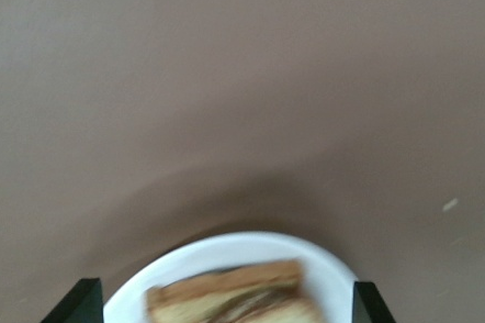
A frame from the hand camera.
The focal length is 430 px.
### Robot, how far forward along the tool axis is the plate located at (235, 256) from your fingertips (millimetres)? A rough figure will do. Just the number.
140

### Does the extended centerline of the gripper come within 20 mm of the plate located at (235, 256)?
nope

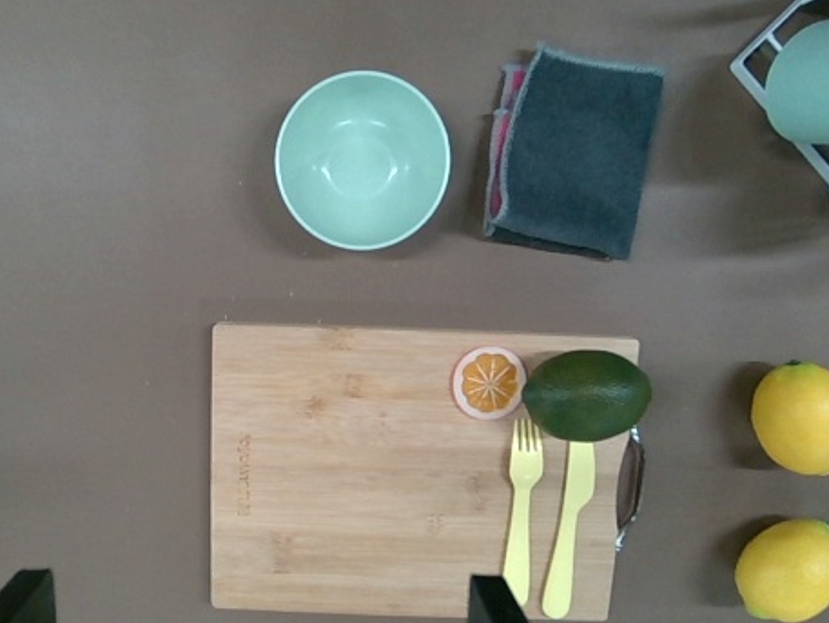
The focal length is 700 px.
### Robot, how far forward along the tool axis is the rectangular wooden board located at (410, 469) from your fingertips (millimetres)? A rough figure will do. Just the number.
388

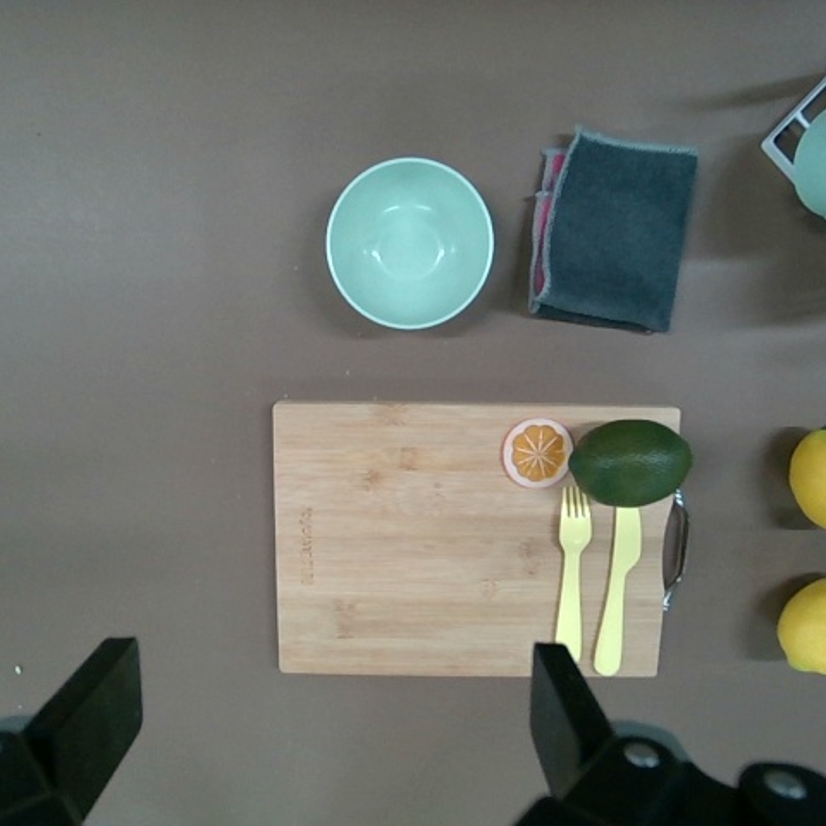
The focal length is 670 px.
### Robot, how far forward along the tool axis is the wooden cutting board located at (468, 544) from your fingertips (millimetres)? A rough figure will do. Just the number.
386

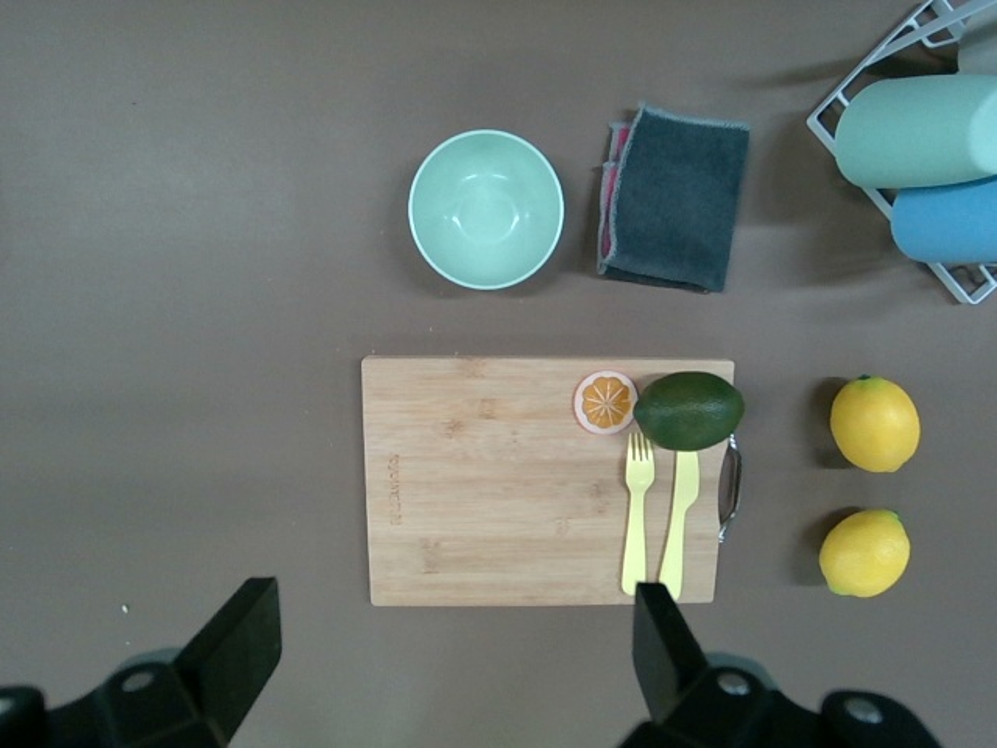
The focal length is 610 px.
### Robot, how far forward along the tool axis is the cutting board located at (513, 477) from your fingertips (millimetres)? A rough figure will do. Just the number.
381

